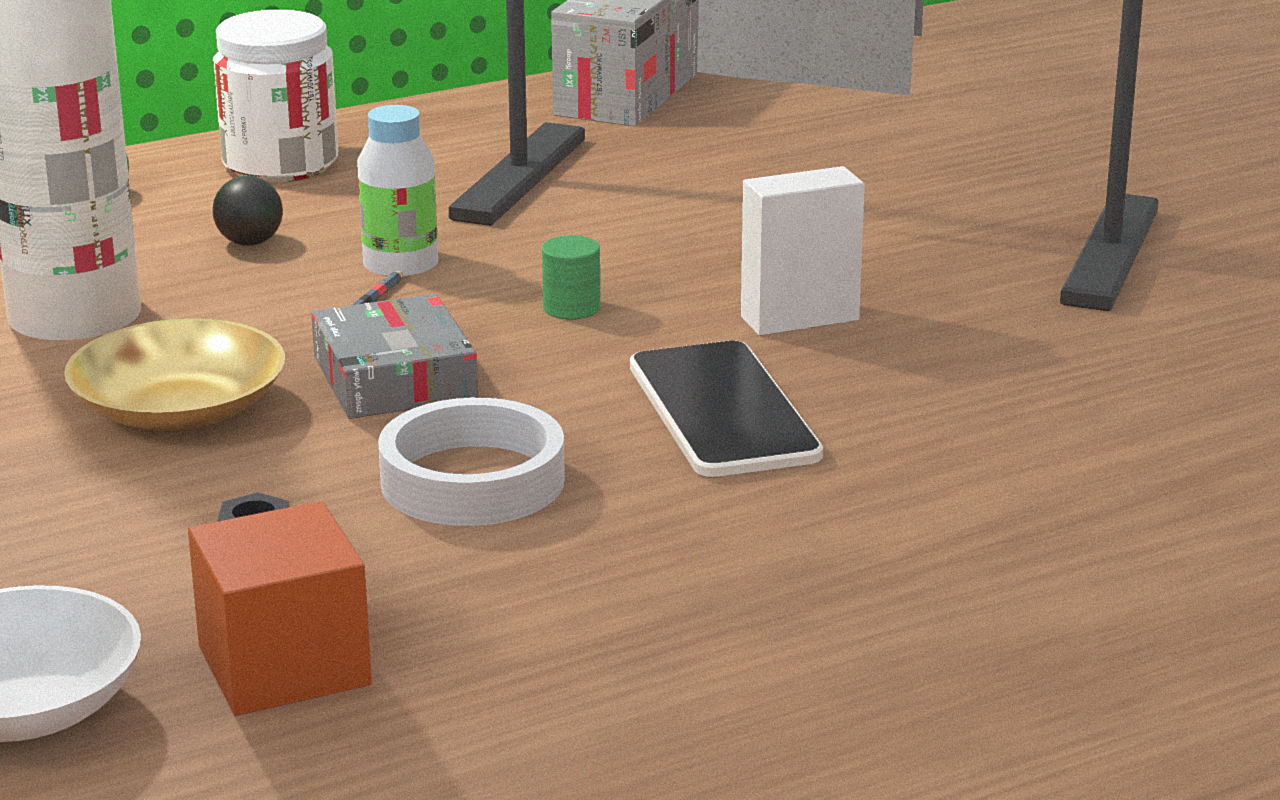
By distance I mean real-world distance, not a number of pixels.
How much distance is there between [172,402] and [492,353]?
180 millimetres

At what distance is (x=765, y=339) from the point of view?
141.4cm

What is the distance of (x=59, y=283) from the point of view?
1.400 metres

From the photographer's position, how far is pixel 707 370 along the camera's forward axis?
1359 millimetres

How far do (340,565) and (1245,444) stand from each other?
0.500 m

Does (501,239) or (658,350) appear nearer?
(658,350)

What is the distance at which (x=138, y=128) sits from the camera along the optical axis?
206.9 centimetres

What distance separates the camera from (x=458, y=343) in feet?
4.404

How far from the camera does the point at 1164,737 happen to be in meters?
1.057

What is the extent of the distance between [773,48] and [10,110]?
456 millimetres

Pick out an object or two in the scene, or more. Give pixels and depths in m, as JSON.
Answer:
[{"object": "ball", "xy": [247, 210], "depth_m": 1.511}, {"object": "jar", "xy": [275, 95], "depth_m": 1.600}]

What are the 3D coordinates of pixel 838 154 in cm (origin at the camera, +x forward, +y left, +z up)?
(167.6, -13.3, 16.4)

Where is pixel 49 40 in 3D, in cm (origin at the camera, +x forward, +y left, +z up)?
(133.9, 31.6, 19.2)

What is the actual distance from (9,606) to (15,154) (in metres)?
0.348

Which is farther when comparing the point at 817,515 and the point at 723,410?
the point at 723,410

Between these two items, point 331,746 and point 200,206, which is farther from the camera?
point 200,206

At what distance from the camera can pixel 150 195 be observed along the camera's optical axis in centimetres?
161.3

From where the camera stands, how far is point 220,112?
1627 millimetres
